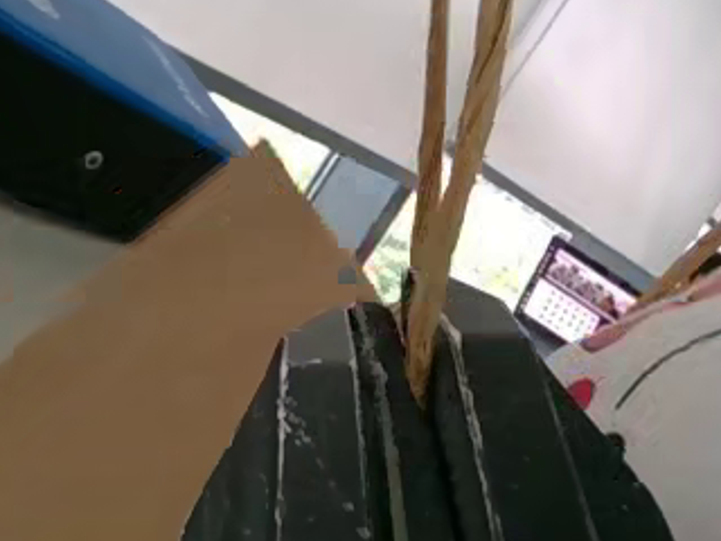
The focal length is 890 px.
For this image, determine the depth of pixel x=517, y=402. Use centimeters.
7.0 cm.
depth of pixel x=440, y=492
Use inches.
2.6 in.
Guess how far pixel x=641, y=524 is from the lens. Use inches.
2.5 in.
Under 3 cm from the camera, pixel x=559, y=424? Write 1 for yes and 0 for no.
0
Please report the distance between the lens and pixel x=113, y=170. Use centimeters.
56.7 cm.
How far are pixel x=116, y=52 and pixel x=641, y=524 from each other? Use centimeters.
56.1 cm.
